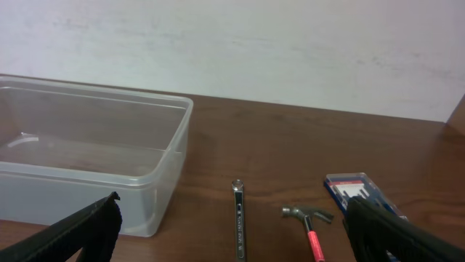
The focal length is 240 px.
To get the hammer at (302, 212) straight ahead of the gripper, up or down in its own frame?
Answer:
down
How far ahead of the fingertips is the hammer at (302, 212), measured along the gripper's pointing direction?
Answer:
16.3 cm
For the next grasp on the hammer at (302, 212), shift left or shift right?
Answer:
right
